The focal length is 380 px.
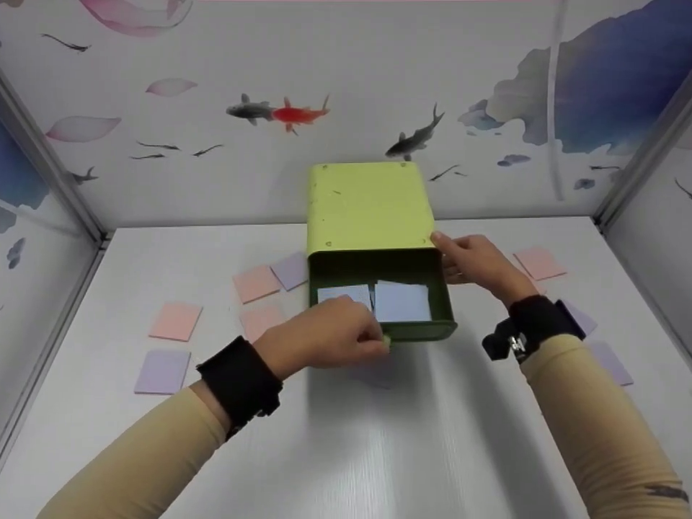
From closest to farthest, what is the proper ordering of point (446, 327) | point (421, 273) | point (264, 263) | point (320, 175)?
point (446, 327), point (421, 273), point (320, 175), point (264, 263)

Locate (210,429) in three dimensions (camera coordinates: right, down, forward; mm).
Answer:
(-112, 140, 310)

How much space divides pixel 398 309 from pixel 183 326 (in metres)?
0.418

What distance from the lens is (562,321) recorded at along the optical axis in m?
0.441

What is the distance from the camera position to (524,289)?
46.6 centimetres

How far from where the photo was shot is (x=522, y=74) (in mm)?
688

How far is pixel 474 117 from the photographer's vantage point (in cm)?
74.9

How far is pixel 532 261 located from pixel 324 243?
51.3cm

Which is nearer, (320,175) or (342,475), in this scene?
(342,475)

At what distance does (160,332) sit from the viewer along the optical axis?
70.4cm

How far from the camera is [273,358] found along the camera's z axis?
1.148ft

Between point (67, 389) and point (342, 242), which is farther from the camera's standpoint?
point (67, 389)

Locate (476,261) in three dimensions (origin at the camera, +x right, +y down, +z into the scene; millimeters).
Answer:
(171, 2, 511)

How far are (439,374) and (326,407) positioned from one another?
0.200m

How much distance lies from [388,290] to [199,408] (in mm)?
325

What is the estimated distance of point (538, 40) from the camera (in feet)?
2.107

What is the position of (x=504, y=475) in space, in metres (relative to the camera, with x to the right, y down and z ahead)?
(0.228, 0.312, 0.564)

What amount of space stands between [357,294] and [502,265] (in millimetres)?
202

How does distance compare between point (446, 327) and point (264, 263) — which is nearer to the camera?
point (446, 327)

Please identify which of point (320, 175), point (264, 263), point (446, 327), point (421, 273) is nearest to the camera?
point (446, 327)

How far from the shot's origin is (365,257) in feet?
1.823

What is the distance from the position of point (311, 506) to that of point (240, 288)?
1.348 ft

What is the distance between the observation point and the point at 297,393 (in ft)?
2.048
